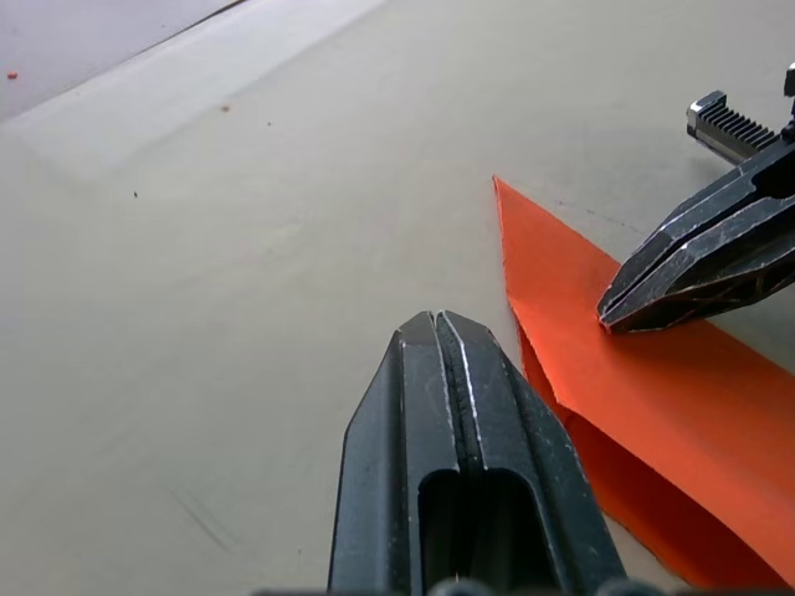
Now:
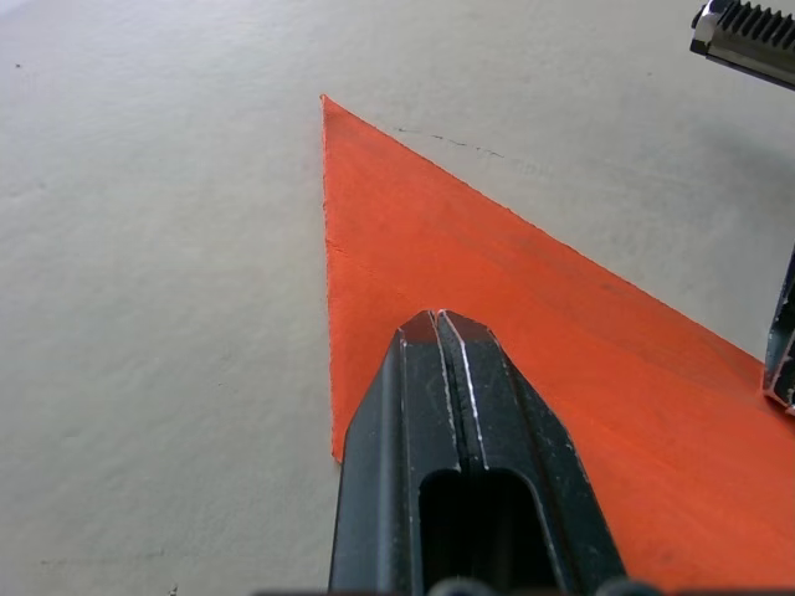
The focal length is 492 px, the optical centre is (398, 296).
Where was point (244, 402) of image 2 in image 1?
hidden
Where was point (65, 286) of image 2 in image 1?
[317, 304]
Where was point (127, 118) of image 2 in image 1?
[346, 174]
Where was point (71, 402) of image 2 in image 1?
[333, 391]
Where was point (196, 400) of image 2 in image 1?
hidden
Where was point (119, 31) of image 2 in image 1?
[331, 99]
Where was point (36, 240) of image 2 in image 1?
[292, 266]
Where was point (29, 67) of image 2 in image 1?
[269, 126]
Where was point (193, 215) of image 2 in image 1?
[405, 259]
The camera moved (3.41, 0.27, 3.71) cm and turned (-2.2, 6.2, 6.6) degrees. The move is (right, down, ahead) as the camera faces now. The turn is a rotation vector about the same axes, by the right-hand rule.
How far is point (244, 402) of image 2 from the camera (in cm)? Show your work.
Match in image 1: hidden, so can't triangulate
Depth: about 9.5 cm
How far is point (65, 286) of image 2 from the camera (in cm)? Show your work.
Match in image 1: (317, 304)
Lens distortion: small
Without the rotation = (317, 304) rotated by (2.2, -6.2, -6.6) degrees = (262, 298)
Shift in x = 262 - 65 = 197 px
Pixels from centre = 262 - 398 = -136 px
Depth = (focal length * move right - pixels from centre * move ahead) / shift = (492 * 3.41 - (-136) * 3.71) / 197 = (1677.72 - (-504.56)) / 197 = 2182.28 / 197 = 11.1 cm
